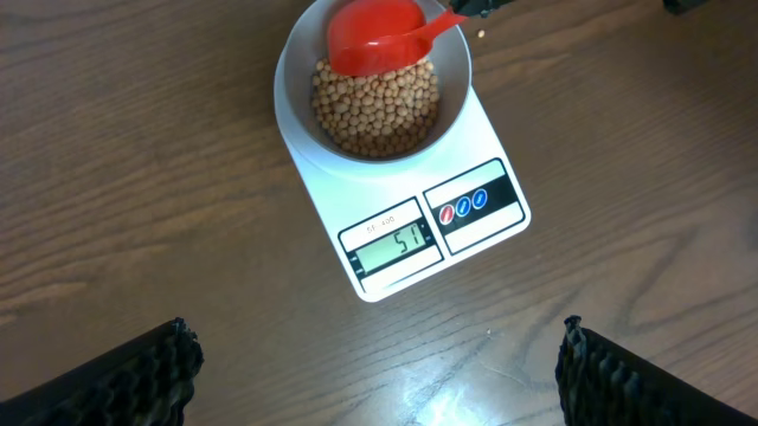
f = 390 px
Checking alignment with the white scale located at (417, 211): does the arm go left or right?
Hmm, right.
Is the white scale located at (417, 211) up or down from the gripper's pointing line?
The gripper should go down.
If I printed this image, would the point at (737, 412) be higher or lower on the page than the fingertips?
In the image, the point at (737, 412) appears lower than the fingertips.
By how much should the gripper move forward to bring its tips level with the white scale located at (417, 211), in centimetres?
19.8 cm more.
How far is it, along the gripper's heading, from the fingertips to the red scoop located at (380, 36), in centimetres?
Close to 16.2 cm.
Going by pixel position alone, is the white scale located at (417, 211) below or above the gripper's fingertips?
The white scale located at (417, 211) appears above the gripper's fingertips in the image.
